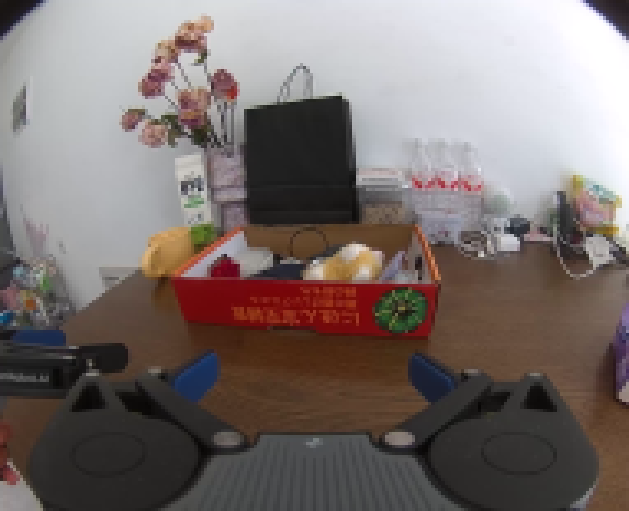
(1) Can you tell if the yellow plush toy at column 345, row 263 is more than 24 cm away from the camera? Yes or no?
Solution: yes
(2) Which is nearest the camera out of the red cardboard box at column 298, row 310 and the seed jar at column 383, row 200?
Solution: The red cardboard box, by the look of it.
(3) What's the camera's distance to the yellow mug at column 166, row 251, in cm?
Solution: Roughly 51.3 cm from the viewpoint.
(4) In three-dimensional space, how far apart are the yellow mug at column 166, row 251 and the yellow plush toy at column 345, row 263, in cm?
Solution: I get 37.0 cm.
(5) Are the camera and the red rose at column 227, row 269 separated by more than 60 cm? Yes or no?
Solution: no
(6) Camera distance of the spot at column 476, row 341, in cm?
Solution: Its depth is about 29.5 cm.
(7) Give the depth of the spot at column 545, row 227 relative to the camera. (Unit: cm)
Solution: Roughly 58.9 cm from the viewpoint.
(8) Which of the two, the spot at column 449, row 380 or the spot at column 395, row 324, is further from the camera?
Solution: The spot at column 395, row 324 sits farther back.
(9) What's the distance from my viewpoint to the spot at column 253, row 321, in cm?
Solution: It's about 34.8 cm away.
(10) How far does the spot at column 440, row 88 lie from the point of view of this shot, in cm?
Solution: Looks like 54.1 cm.
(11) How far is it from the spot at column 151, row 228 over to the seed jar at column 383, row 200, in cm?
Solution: I get 83.2 cm.
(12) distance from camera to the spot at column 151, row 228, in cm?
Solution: Its depth is about 95.2 cm.
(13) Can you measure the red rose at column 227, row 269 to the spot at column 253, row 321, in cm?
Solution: They're about 9.9 cm apart.
